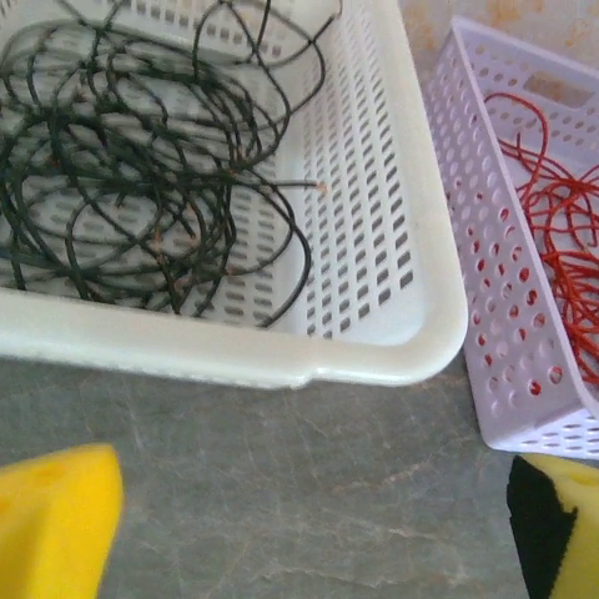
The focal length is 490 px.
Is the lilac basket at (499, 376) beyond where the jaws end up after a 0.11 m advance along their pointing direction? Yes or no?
yes

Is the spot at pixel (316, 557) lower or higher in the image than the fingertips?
In the image, the spot at pixel (316, 557) appears lower than the fingertips.

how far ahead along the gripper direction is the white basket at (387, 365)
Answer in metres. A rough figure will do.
About 0.06 m.

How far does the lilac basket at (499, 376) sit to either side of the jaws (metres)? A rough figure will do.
0.10 m right to line up with the lilac basket at (499, 376).

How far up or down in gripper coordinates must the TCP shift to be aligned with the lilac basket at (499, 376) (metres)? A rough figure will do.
The up/down move of the end effector in its own frame that lines it up with the lilac basket at (499, 376) is 0.08 m down.

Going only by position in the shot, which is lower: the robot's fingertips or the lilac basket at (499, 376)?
In the shot, the robot's fingertips appear lower than the lilac basket at (499, 376).

